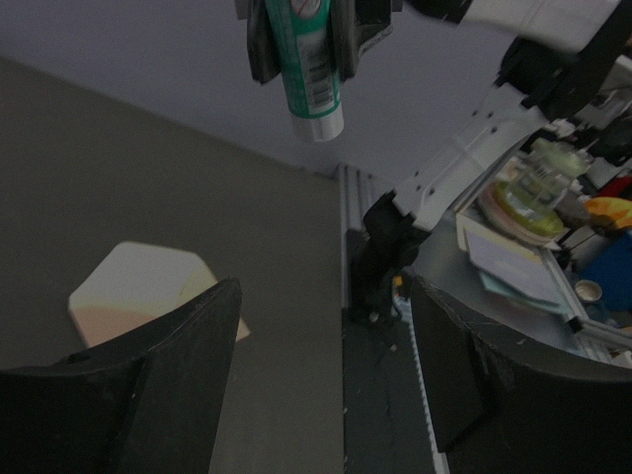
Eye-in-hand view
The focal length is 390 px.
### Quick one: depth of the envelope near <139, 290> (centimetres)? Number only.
45.0

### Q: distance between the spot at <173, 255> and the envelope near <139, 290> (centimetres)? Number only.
6.9

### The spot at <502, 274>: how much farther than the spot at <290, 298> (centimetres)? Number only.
24.1

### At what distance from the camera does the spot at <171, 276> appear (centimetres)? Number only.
48.1

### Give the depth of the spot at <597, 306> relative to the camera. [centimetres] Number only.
259.0

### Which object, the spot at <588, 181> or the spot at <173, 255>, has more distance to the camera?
spot at <588, 181>

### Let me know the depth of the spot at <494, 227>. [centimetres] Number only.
92.9

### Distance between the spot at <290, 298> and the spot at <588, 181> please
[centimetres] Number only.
480.5

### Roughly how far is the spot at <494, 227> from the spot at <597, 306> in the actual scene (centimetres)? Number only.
226.6

